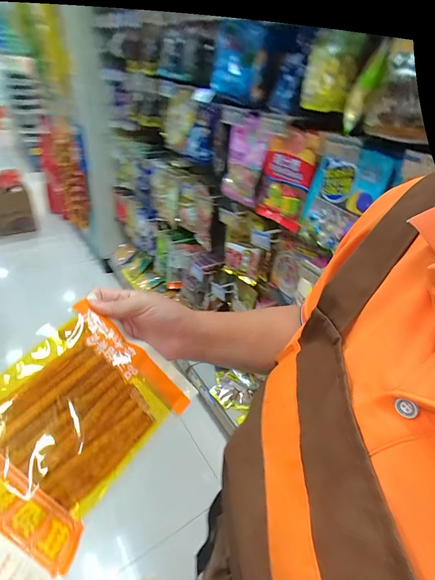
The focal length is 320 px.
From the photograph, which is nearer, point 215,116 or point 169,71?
point 215,116

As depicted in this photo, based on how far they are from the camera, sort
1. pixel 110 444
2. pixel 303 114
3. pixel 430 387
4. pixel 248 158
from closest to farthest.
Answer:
1. pixel 430 387
2. pixel 110 444
3. pixel 303 114
4. pixel 248 158

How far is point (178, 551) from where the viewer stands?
42.69 inches

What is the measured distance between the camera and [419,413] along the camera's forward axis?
17.1 centimetres

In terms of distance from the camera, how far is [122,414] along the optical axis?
329 millimetres

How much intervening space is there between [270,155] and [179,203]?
0.64 metres

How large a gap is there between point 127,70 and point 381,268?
1.61m

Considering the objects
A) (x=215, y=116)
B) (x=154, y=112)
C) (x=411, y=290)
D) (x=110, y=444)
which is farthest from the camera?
(x=154, y=112)

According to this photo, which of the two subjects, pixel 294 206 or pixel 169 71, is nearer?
pixel 294 206

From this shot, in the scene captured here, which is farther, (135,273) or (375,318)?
(135,273)

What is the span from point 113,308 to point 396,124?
59.4 centimetres

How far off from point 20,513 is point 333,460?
251mm

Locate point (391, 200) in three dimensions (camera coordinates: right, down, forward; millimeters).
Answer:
(153, -79, 284)

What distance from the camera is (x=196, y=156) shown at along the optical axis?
1.16m

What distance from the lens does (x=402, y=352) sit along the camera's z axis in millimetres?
197

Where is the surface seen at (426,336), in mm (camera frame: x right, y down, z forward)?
(123, 27, 189)

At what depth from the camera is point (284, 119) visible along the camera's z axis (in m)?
0.74

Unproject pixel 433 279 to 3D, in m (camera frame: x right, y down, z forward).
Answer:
(0.117, -0.006, 0.174)

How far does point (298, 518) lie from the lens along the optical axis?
0.21 meters

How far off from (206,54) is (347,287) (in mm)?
1239

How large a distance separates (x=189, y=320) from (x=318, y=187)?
574 millimetres

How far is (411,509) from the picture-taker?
0.537 feet

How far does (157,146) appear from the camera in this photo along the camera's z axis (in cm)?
169.2
